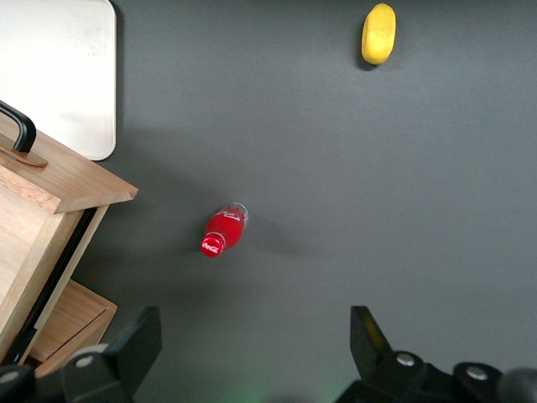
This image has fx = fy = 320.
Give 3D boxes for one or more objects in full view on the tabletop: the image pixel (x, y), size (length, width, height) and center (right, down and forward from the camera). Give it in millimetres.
red coca-cola bottle: [224, 229], [48, 44, 185], [-61, 33, 496] mm

